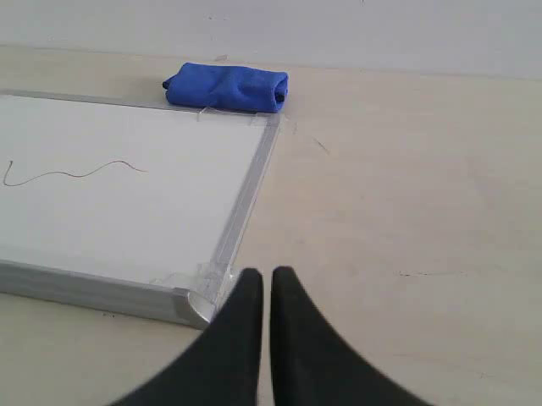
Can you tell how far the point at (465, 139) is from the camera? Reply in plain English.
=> The point at (465, 139) is at a depth of 477 mm.
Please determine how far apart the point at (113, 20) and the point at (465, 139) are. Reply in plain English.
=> A string stretched from the point at (113, 20) to the point at (465, 139) would measure 550 mm.
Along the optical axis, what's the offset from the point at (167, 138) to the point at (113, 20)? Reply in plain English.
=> The point at (113, 20) is farther from the camera than the point at (167, 138) by 184 mm.
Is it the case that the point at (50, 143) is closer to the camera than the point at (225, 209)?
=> No
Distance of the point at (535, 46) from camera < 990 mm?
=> Yes
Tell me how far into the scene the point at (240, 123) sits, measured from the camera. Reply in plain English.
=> The point at (240, 123) appears at a camera distance of 512 mm.
